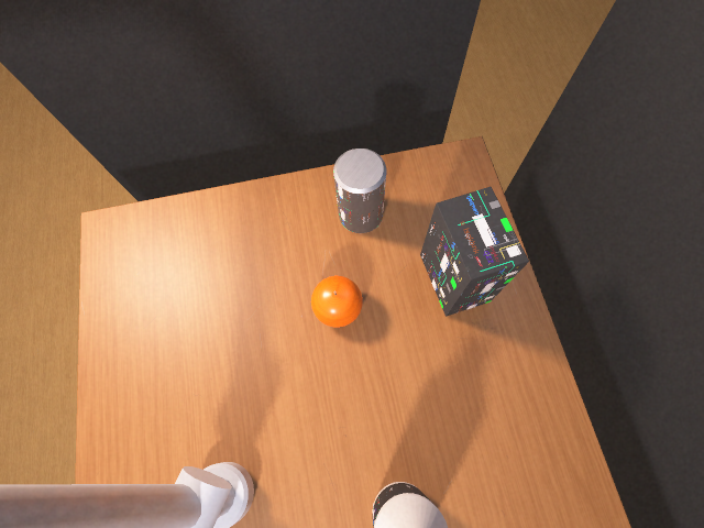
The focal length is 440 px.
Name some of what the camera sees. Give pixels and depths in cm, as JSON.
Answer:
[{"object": "can", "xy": [360, 189], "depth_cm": 53.0}, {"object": "box", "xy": [471, 251], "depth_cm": 46.3}]

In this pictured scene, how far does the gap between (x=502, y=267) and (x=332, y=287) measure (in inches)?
8.08

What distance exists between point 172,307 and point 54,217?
142.6cm

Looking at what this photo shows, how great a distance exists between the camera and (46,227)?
1.676 metres

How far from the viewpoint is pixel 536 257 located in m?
0.847

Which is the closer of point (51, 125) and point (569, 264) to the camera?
point (569, 264)

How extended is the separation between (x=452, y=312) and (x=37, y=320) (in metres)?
1.574

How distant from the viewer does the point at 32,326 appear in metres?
1.536

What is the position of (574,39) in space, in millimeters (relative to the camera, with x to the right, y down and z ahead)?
(988, -998, 1941)

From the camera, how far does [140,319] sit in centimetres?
60.5

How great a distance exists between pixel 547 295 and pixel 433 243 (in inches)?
15.98

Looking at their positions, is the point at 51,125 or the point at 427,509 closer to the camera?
the point at 427,509

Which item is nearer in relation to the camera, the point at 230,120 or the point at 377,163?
the point at 377,163

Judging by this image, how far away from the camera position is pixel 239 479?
49.8cm

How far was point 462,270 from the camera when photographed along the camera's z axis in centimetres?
46.8

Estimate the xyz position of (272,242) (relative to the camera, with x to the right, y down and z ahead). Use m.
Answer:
(-0.117, -0.031, 0.642)

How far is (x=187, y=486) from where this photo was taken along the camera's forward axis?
0.405 meters

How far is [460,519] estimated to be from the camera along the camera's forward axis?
50.8 cm
